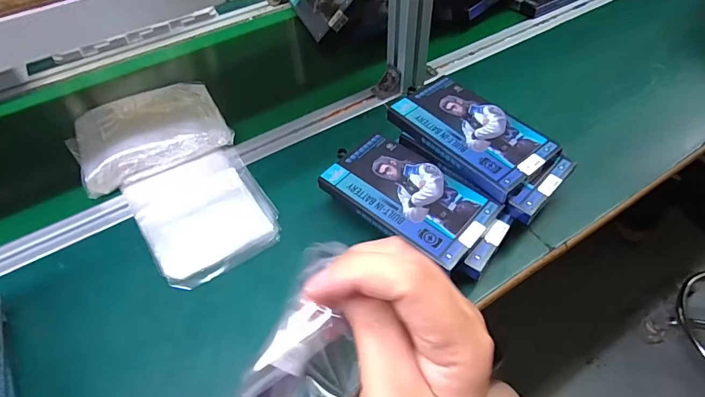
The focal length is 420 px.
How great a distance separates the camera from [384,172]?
0.434 metres

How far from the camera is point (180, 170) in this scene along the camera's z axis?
515mm

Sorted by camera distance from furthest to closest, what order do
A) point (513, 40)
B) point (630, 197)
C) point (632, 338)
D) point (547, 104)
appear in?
point (632, 338) > point (513, 40) > point (547, 104) > point (630, 197)

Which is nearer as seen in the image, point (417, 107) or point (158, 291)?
point (158, 291)

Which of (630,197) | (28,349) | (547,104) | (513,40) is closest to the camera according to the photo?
(28,349)

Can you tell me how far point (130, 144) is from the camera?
485mm

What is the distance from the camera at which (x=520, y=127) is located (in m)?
0.450

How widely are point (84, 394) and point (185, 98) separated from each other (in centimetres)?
35.7

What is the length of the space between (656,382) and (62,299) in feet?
4.045

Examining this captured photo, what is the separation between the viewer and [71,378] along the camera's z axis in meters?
0.366

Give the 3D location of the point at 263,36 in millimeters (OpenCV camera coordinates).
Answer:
(-186, -339, 872)

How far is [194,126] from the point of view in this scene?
51.2 cm

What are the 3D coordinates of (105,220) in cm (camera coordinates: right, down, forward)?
(-28.2, 2.5, 47.4)

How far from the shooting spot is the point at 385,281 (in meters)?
0.157

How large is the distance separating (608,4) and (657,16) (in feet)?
0.269

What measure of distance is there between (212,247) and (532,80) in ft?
1.713

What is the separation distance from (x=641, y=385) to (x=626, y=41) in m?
0.827

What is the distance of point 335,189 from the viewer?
0.428m

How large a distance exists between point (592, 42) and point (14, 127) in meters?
0.934

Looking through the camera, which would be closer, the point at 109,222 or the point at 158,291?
the point at 158,291

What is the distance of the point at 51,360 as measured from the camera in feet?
1.235

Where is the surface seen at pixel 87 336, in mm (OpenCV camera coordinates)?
(-248, 129, 390)
